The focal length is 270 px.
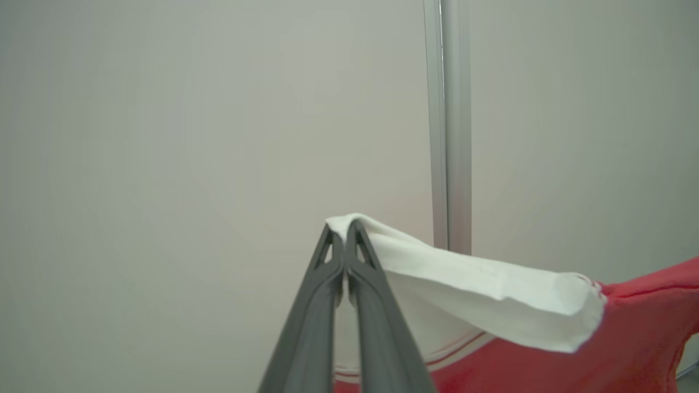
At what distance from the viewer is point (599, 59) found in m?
0.41

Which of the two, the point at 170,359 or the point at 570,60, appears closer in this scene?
the point at 170,359

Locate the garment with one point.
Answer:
(480, 295)

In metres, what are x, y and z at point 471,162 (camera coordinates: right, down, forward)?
(0.183, -0.071, 0.406)

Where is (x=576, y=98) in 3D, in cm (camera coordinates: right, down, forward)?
(36.6, -18.0, 42.0)

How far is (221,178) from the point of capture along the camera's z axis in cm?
31.9

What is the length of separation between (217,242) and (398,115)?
295 millimetres

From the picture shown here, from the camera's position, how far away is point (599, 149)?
1.476ft

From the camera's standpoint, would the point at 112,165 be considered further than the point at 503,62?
No

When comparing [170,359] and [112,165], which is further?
[170,359]

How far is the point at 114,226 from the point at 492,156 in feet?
1.67

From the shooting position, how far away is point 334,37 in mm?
331

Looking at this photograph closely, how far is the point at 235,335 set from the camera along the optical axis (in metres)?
0.36

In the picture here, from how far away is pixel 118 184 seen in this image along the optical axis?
285 millimetres

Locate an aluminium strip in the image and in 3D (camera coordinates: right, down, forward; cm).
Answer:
(450, 120), at (14.9, -13.3, 39.9)

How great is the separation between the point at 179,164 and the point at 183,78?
0.09m

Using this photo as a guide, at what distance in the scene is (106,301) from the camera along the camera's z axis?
30.1 centimetres

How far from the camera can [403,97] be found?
376 mm

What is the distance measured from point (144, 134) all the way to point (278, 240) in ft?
0.63
